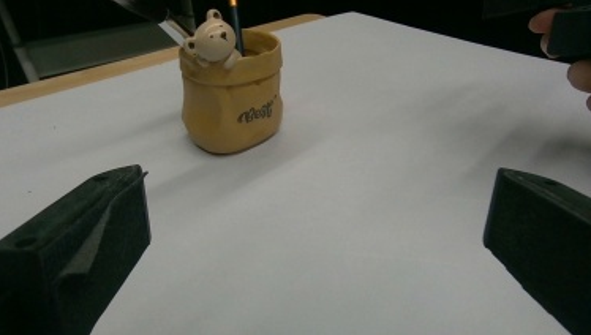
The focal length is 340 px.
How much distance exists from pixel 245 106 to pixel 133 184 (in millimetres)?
184

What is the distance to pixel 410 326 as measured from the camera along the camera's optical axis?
0.172 meters

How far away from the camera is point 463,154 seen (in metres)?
0.293

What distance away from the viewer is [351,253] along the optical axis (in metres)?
0.206

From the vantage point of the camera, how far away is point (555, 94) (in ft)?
1.287

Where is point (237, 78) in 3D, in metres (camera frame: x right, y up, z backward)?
(-0.041, 0.063, -0.240)

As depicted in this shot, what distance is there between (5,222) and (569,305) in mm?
278

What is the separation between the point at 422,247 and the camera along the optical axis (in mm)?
212

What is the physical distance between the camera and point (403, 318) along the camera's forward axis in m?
0.176

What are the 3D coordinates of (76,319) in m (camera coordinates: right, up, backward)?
(-0.039, -0.027, -0.059)

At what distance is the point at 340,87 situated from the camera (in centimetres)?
38.6

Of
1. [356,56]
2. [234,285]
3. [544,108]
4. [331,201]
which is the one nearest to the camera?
[234,285]

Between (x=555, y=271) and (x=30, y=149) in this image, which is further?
(x=30, y=149)

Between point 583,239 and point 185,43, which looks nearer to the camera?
point 583,239

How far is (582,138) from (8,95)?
60.0 cm

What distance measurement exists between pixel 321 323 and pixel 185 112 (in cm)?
18.6

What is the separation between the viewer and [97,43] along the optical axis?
1486 mm

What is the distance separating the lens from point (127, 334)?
161 millimetres

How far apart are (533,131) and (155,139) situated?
13.58 inches

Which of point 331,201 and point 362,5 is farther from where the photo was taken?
point 362,5

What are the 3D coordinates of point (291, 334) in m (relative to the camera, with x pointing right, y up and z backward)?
(-0.002, -0.080, -0.166)

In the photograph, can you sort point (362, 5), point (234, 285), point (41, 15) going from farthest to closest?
point (41, 15) → point (362, 5) → point (234, 285)

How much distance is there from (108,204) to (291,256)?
14.4cm
